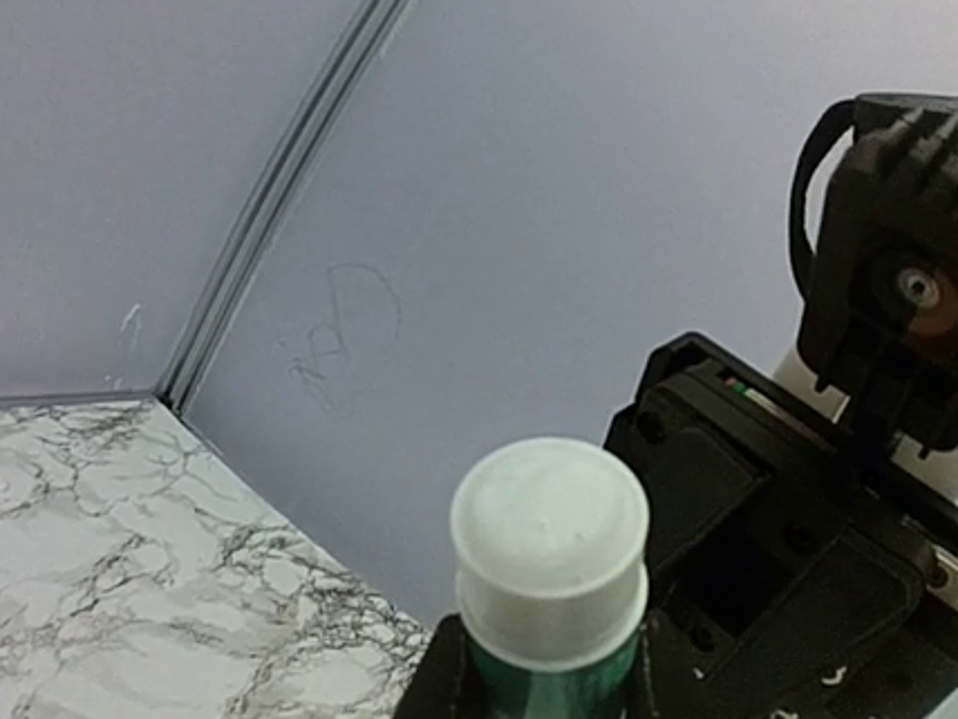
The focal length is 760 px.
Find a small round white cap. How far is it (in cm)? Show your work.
Location: (551, 509)
Edge pixels: (457, 554), (641, 554)
Span in pixels = 641 − 457 = 184 px
Real span ≈ 1.6 cm
Depth = focal length × real span / span in pixels = 760 × 1.6 / 184 = 6.6 cm
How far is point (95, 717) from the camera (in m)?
0.328
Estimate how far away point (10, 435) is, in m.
0.510
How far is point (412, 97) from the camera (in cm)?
76.2
